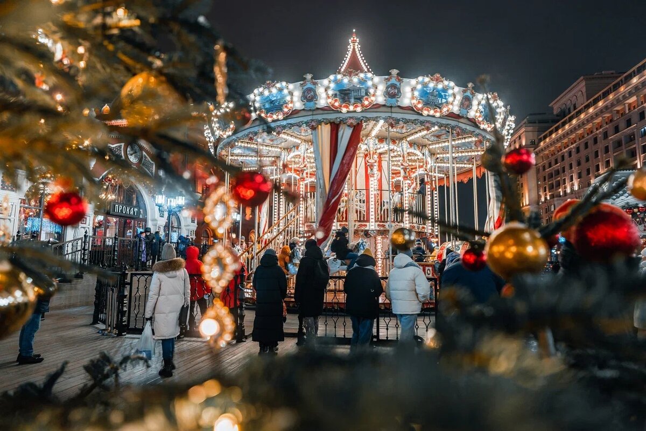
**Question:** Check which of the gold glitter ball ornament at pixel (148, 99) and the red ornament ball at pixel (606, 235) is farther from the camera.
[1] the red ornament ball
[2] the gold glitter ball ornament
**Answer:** 2

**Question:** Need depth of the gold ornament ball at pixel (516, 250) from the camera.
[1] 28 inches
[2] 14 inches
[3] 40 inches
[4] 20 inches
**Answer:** 4

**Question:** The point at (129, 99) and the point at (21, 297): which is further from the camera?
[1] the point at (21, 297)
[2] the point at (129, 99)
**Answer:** 2

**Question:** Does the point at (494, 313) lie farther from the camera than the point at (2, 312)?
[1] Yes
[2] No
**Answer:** 2

